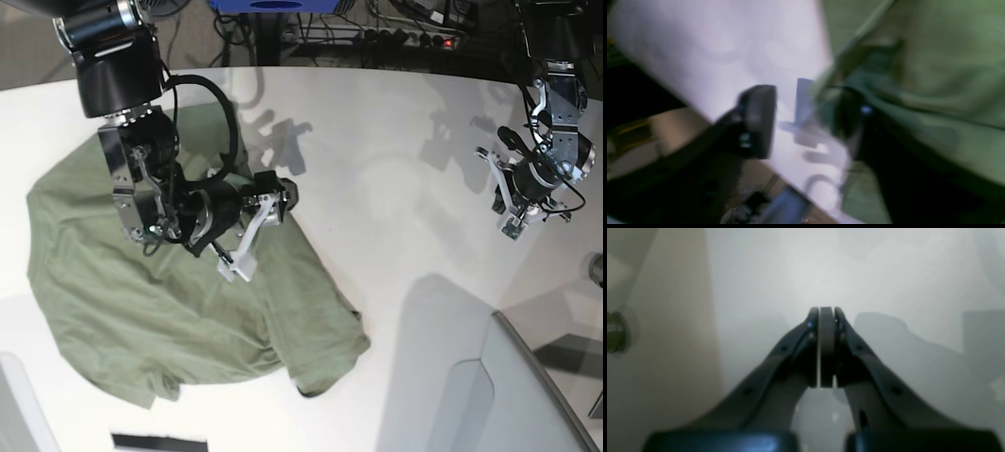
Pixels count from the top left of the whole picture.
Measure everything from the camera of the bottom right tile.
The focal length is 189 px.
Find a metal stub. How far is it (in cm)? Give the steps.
Position in the image: (608, 331)
Opposite edges: (613, 312), (613, 352)
Apparent span = 352 − 312 = 40 px
Actual span ≈ 5.7 cm
Distance from the camera = focal length × actual span ÷ apparent span = 189 × 5.7 ÷ 40 = 26.9 cm
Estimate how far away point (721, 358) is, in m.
0.206
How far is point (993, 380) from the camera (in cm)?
11.9
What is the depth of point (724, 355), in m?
0.203
